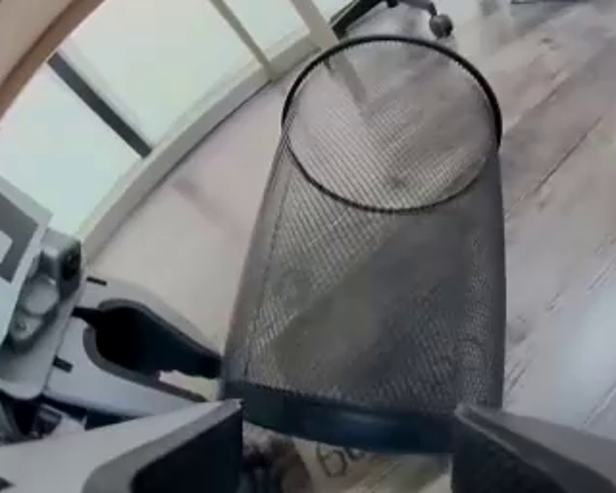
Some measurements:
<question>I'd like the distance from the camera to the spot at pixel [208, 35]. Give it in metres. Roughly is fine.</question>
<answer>About 1.24 metres</answer>
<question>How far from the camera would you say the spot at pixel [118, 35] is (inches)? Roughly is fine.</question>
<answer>About 42 inches</answer>
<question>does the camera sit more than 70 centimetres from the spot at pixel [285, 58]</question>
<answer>Yes</answer>
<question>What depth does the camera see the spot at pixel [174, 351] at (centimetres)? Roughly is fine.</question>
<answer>About 19 centimetres</answer>
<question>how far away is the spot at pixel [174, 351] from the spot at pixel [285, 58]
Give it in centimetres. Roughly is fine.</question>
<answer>About 132 centimetres</answer>
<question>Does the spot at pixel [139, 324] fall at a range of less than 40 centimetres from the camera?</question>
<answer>Yes</answer>
